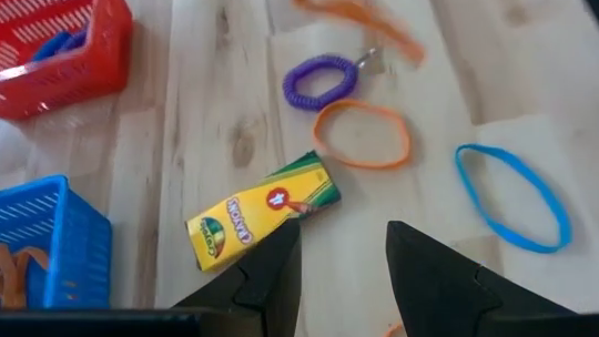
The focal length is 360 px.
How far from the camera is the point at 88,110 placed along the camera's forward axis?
321 millimetres

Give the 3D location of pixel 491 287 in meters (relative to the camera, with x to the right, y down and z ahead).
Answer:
(0.035, 0.022, 0.064)

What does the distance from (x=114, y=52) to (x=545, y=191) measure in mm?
327

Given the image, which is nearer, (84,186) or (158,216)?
(158,216)

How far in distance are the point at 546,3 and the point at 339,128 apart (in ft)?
0.554

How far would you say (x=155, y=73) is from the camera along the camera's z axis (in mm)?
318

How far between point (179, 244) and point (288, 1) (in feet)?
0.715

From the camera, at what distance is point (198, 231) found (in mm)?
231

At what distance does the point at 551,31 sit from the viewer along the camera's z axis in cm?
23.7

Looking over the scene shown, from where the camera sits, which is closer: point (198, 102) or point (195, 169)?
point (195, 169)

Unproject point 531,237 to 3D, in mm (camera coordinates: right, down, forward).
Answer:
(128, 38, 191)

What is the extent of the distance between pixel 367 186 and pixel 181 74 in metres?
0.189

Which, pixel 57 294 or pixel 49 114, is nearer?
pixel 57 294

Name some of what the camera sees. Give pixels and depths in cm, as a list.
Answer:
- yellow crayon packet (262, 211): 22.5 cm

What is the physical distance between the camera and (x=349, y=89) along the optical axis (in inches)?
10.13

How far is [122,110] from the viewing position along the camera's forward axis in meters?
0.310

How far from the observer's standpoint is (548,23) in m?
0.240

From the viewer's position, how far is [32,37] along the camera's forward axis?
36.8cm
